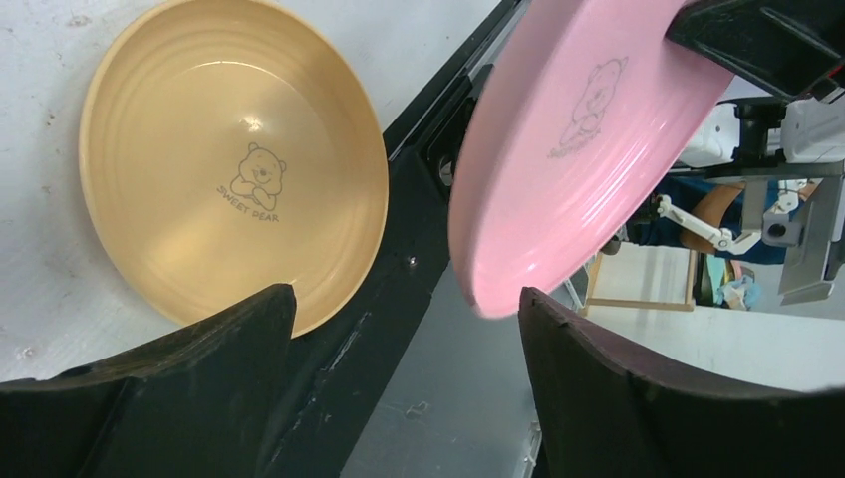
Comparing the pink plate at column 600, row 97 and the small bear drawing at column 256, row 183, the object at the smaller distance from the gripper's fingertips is the pink plate.
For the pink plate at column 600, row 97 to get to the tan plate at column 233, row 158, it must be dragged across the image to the left.
